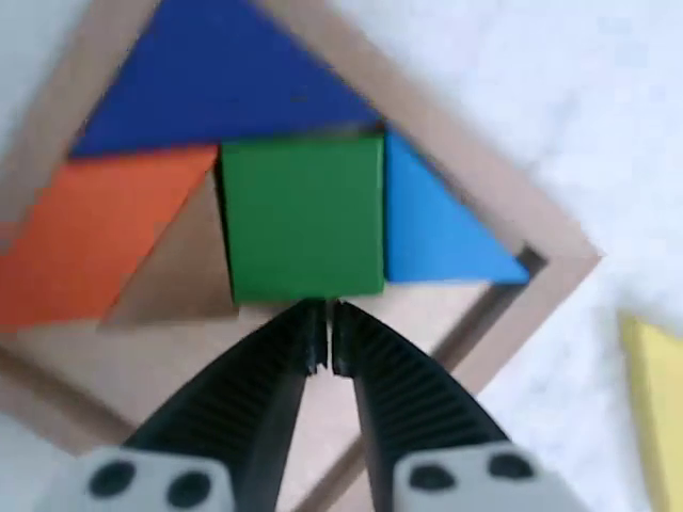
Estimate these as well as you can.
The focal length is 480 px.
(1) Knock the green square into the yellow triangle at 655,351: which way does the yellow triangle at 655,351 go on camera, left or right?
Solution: right
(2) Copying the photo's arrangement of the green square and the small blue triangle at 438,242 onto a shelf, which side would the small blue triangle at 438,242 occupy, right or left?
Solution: right
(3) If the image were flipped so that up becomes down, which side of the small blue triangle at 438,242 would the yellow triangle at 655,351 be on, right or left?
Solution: right
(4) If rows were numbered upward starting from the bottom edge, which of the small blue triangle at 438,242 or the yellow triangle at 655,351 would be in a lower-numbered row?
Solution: the yellow triangle
